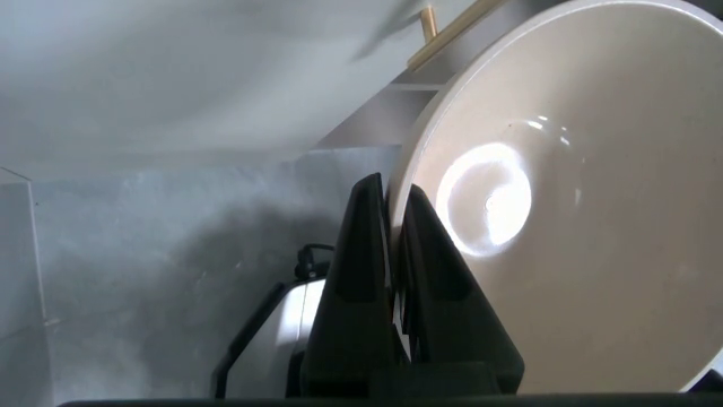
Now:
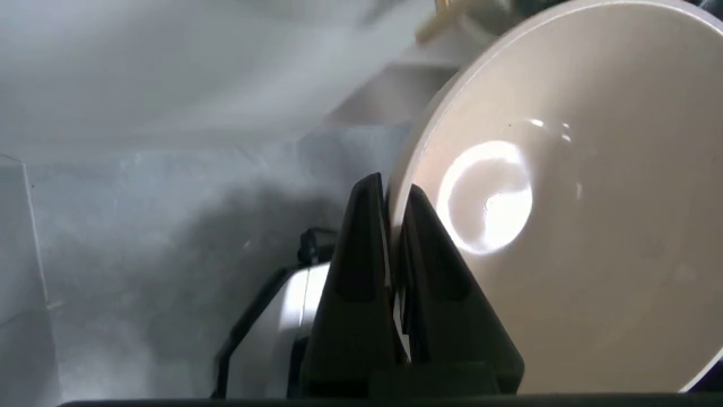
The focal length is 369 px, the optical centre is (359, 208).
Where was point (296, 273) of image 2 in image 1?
[294, 287]
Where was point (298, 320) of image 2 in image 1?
[296, 334]
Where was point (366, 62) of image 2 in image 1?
[362, 86]
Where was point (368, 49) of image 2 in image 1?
[365, 74]
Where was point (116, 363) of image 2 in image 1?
[111, 382]
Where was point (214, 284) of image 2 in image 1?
[211, 301]
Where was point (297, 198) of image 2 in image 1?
[294, 217]
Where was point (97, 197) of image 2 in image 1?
[99, 215]
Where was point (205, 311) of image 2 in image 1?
[201, 329]
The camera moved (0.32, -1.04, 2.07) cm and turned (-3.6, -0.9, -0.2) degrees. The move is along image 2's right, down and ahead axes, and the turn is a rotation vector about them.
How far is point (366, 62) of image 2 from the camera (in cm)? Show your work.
Match in image 1: (362, 86)
Lens distortion: small
Corrected for the turn = (362, 86) rotated by (3.6, 0.9, 0.2) degrees = (368, 60)
Disparity in x = 368 - 366 = 2 px, too small to triangulate
Estimated depth ≈ 34.6 cm
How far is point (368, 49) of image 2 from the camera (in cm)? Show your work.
Match in image 1: (365, 74)
Lens distortion: small
Corrected for the turn = (365, 74) rotated by (3.6, 0.9, 0.2) degrees = (372, 47)
Disparity in x = 372 - 368 = 4 px, too small to triangulate
Estimated depth ≈ 31.3 cm
